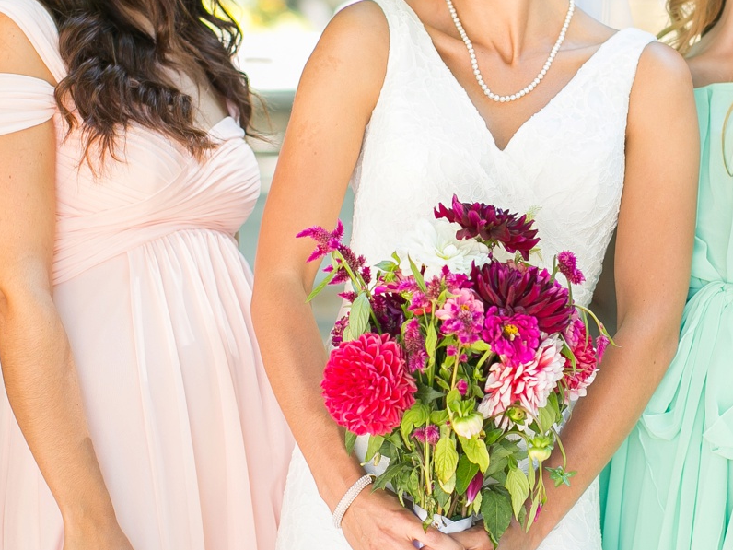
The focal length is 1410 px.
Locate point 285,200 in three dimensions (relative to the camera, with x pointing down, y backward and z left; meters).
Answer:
(-0.14, -2.69, 0.15)

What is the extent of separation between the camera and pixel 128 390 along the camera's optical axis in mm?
2797

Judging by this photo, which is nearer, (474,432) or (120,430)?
(474,432)

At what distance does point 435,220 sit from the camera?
2.52m

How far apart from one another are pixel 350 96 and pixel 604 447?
0.83m

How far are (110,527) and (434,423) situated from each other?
0.74 metres

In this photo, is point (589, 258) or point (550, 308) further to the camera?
point (589, 258)

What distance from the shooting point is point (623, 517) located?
9.67ft

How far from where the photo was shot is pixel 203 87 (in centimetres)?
292

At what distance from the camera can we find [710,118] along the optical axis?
294cm

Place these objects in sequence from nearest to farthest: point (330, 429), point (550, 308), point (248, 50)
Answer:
point (550, 308) → point (330, 429) → point (248, 50)

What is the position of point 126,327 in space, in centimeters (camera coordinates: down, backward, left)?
(10, -280, 46)

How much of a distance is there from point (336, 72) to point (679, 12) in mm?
1051

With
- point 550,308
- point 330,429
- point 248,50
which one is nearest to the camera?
point 550,308

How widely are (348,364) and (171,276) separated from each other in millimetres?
733

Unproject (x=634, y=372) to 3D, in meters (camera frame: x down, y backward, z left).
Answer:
(0.19, -2.71, -0.52)

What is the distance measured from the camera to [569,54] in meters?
2.84

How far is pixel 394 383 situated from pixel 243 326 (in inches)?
30.0

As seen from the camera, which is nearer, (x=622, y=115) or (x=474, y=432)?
(x=474, y=432)

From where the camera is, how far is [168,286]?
2.85 m

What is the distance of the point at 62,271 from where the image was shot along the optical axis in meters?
2.80

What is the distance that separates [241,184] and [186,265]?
218 mm

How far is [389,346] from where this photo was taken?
2223 mm
